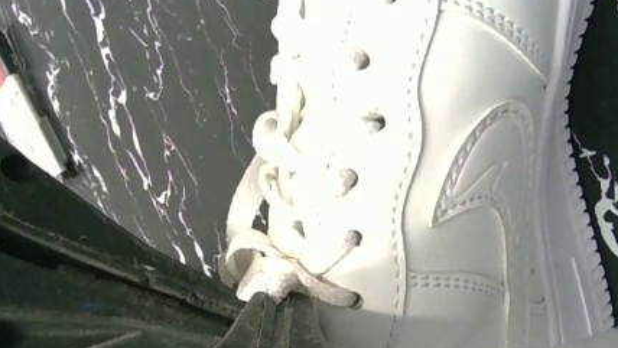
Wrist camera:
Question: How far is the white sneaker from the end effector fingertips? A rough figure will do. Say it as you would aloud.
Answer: forty-five millimetres

